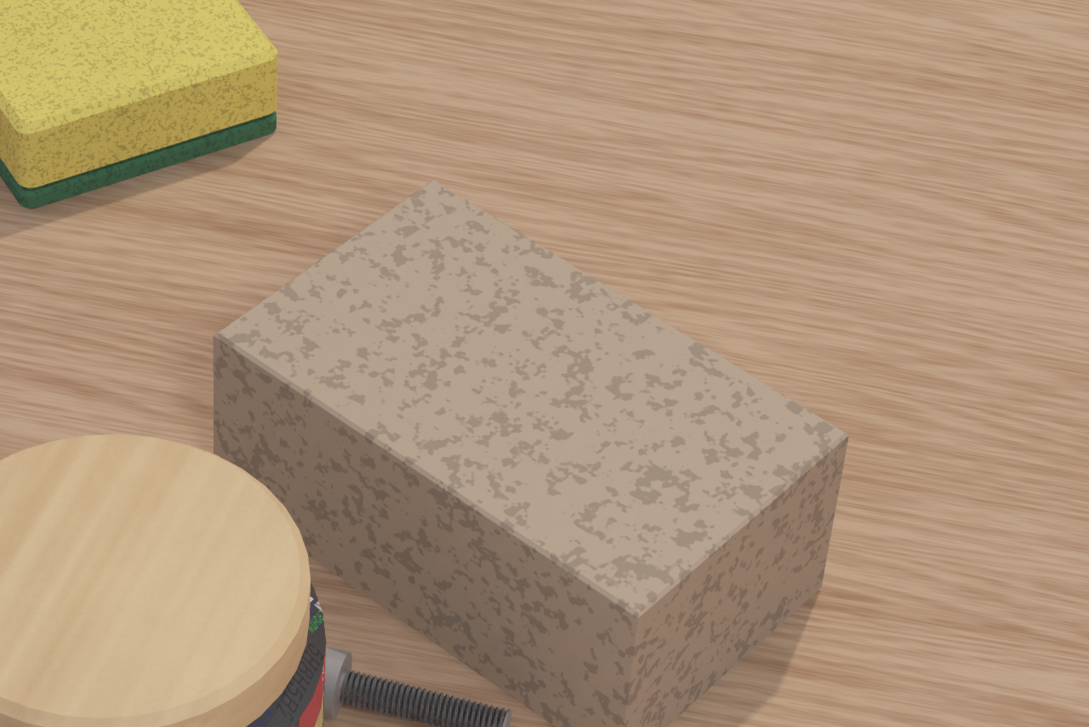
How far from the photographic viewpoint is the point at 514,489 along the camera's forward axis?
74.1 cm

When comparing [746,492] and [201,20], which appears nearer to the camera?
[746,492]

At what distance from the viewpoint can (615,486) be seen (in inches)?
29.28

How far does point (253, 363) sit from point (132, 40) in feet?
0.486

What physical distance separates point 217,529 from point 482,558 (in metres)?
0.092

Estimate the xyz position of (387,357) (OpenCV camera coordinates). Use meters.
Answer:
(-0.035, -0.001, 0.768)

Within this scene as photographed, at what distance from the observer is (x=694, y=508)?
0.740m

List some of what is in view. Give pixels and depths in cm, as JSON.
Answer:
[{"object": "box", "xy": [528, 464], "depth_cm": 74.7}]

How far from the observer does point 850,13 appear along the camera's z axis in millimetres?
955

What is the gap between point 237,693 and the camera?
641mm

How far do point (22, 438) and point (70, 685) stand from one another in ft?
0.609

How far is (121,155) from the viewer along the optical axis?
0.876m

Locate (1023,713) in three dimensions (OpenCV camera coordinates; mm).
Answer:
(108, 79, 773)

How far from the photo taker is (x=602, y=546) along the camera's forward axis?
731 mm

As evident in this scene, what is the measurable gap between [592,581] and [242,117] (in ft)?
0.718

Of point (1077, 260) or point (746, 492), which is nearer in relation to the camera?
point (746, 492)

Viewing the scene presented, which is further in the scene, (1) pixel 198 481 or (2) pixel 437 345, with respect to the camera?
(2) pixel 437 345

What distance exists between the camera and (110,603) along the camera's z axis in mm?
653
